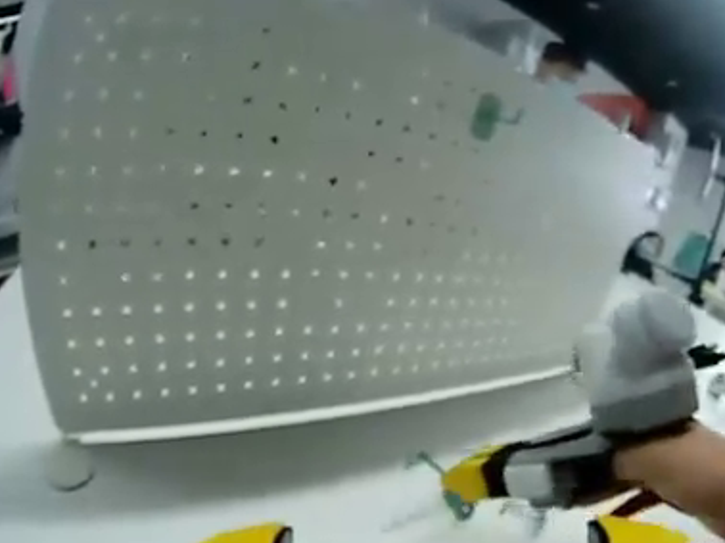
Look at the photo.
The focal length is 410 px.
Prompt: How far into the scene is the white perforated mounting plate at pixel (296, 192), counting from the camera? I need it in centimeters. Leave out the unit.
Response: 30.5

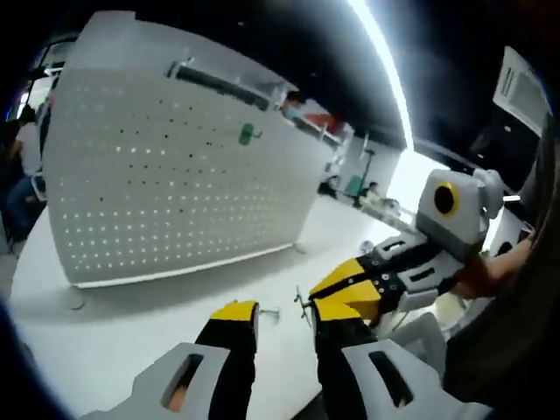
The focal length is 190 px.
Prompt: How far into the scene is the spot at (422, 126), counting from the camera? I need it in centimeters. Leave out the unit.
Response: 290.2

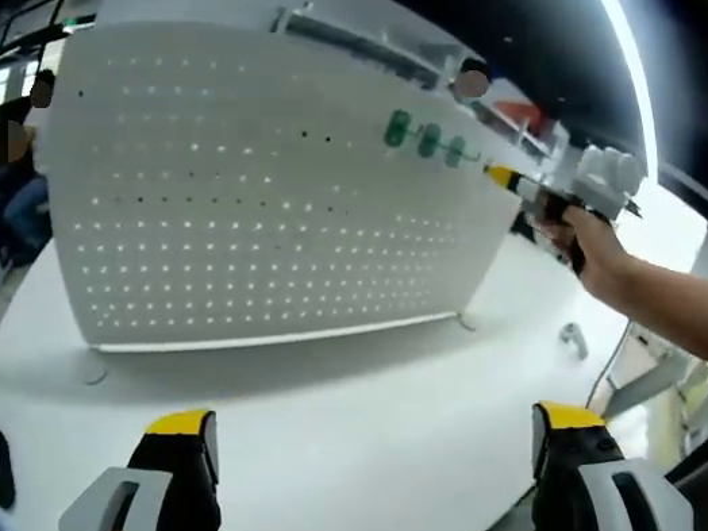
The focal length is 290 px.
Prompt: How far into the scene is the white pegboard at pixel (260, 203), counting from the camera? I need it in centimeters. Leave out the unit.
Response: 28.0

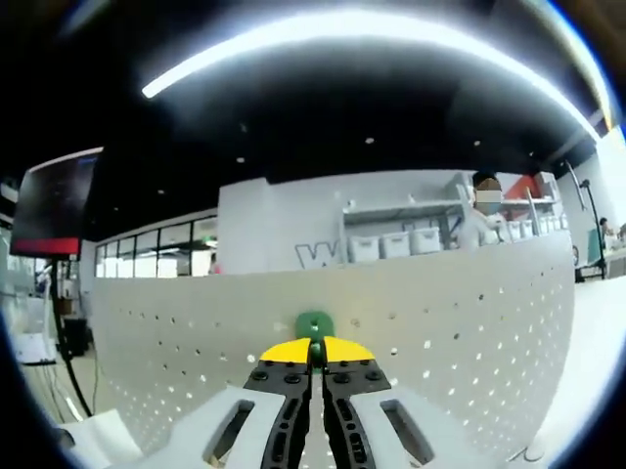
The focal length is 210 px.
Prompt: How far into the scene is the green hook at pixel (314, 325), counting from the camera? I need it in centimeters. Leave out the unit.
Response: 12.5

